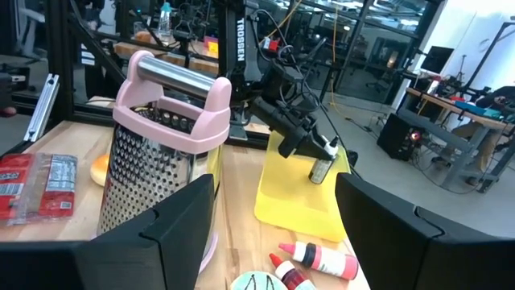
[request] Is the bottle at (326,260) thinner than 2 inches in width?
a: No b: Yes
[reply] b: Yes
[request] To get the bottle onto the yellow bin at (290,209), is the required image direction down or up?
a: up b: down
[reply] a: up
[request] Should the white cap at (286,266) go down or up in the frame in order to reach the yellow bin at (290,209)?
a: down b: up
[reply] b: up
